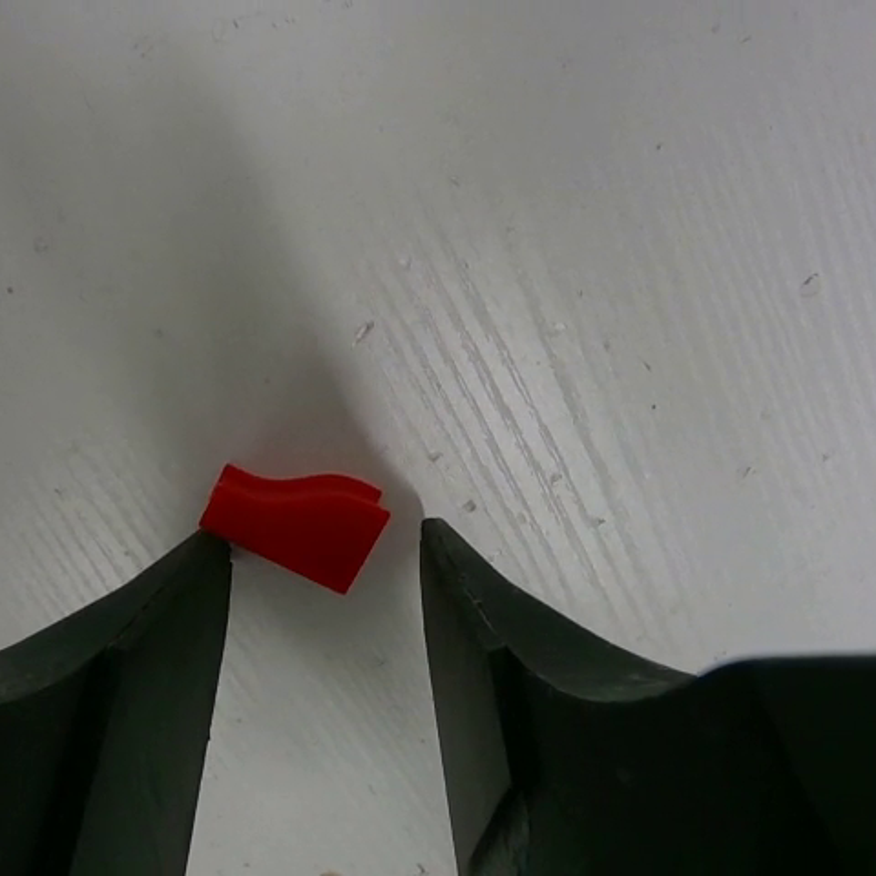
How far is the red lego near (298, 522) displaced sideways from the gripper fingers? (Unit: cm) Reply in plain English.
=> 0.5 cm to the left to line up with the red lego near (298, 522).
